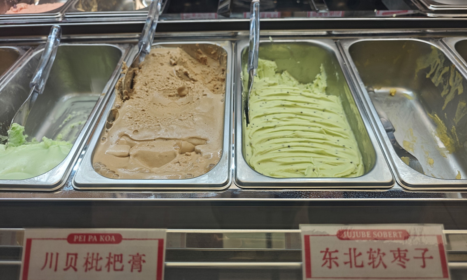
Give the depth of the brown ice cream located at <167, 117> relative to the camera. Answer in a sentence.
The z-distance from the camera to the brown ice cream located at <167, 117> is 397 mm.
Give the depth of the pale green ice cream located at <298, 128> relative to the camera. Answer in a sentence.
The z-distance from the camera to the pale green ice cream located at <298, 128> is 417 mm.
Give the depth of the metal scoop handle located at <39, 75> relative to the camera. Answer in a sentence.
The z-distance from the camera to the metal scoop handle located at <39, 75> is 426 mm.
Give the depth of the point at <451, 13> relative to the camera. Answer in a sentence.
The z-distance from the camera to the point at <451, 13> is 496 mm.
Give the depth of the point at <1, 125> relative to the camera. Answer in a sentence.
The z-distance from the camera to the point at <1, 125> is 430 mm.
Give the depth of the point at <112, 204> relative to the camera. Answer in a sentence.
The z-distance from the camera to the point at <112, 204> is 291 mm.
